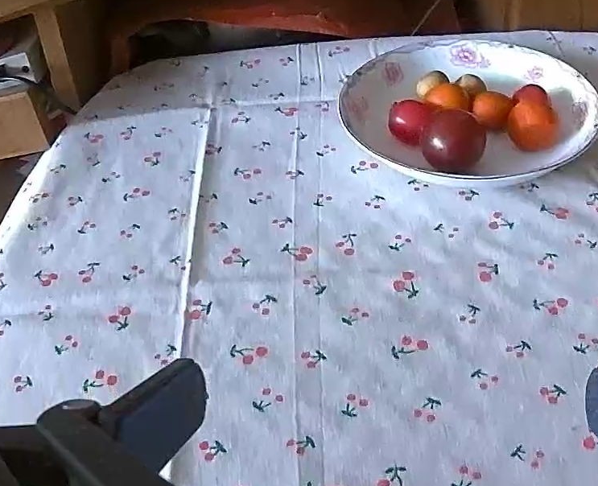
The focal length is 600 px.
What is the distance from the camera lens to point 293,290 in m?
0.328

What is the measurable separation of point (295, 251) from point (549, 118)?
186 millimetres

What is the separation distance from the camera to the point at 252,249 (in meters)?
0.360

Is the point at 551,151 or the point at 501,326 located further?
the point at 551,151

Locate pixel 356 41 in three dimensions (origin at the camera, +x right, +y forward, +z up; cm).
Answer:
(4.8, 51.2, 18.0)

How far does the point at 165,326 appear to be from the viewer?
320 millimetres

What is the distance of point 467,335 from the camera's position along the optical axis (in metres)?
0.294

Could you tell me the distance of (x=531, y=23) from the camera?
495 millimetres

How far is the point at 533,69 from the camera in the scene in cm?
43.1

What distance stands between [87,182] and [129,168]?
34 mm

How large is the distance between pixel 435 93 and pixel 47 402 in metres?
0.316

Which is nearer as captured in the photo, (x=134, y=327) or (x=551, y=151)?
(x=134, y=327)

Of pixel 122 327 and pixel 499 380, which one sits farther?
pixel 122 327

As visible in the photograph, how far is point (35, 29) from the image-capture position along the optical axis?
0.489m

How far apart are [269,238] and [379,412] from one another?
137mm

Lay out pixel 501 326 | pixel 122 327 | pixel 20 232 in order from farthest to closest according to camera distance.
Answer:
pixel 20 232
pixel 122 327
pixel 501 326

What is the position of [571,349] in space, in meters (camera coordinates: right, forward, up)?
(0.135, 0.275, -0.055)

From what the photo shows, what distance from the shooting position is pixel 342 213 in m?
0.375

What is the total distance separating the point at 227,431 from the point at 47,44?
1.231 feet

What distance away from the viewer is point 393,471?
0.804 feet

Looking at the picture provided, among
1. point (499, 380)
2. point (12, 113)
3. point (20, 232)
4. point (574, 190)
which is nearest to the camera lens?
point (499, 380)

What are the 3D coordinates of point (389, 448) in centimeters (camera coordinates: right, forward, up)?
(3.8, 25.4, -9.2)

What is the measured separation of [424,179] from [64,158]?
0.282 metres
